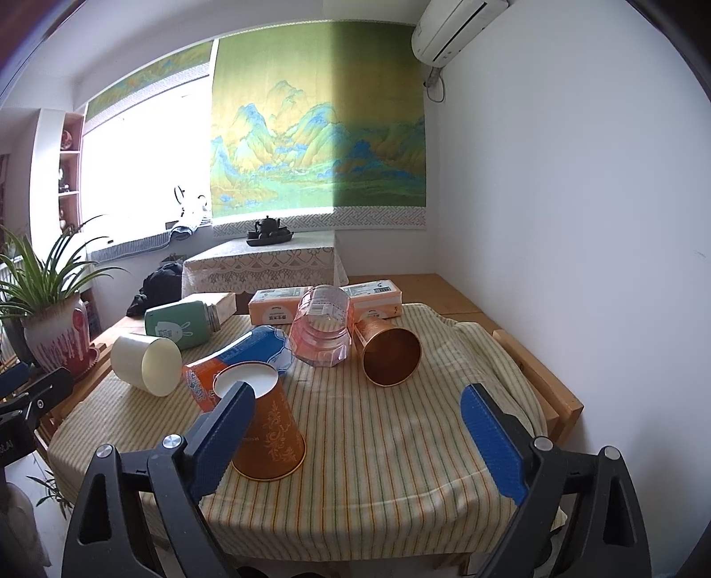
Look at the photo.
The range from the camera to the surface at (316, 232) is 165.0 cm.
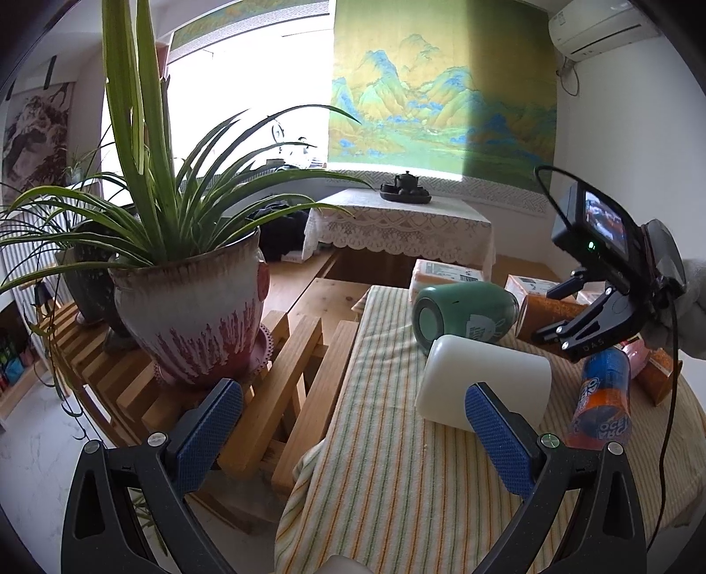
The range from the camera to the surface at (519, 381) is 16.1 cm.
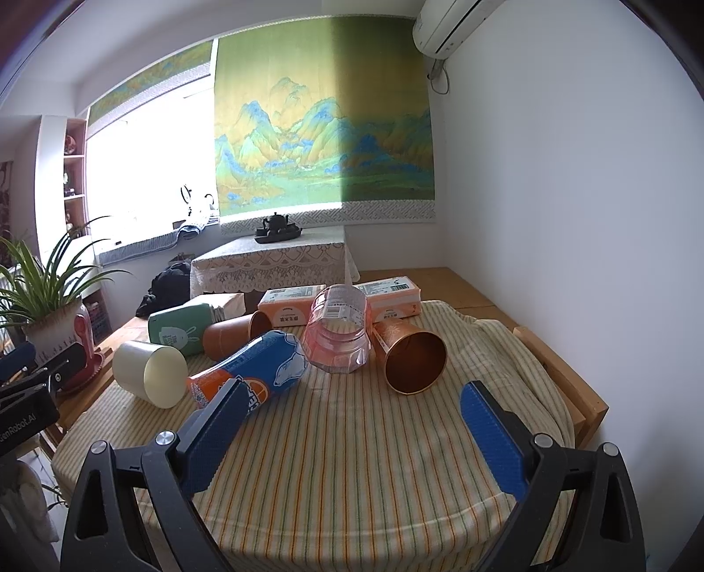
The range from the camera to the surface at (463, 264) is 157.5 cm.
